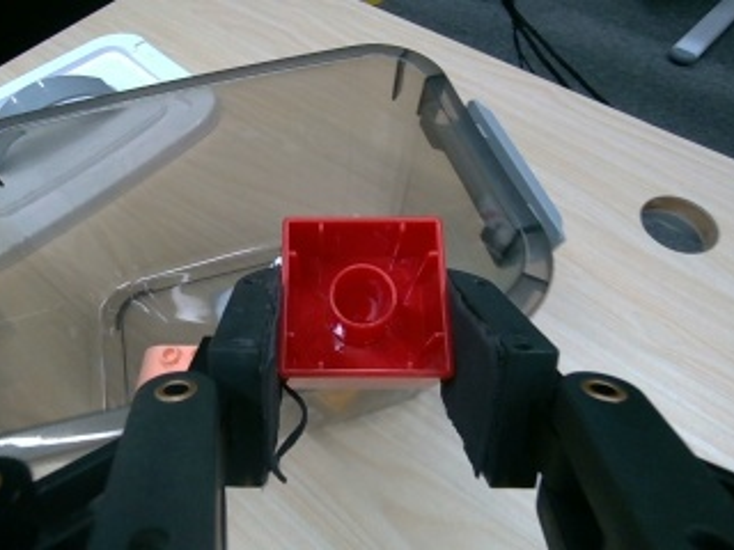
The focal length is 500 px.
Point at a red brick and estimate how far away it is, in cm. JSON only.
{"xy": [361, 246], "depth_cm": 10.7}
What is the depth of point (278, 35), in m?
0.47
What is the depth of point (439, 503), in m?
0.26
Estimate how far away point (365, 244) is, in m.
0.11
